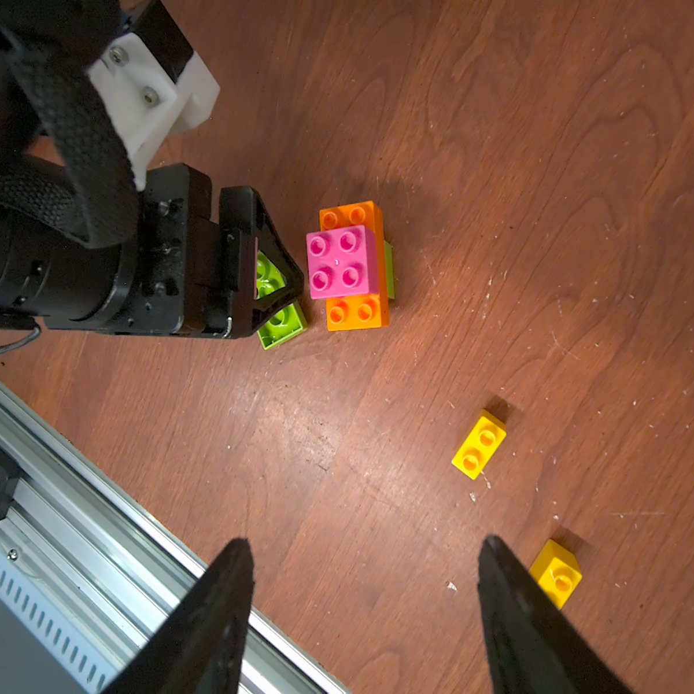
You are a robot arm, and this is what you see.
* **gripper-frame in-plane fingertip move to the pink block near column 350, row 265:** 0.010 metres left; 0.033 metres up
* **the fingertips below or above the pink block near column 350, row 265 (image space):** below
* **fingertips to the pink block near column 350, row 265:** 0.130 metres
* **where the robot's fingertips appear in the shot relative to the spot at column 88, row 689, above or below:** above
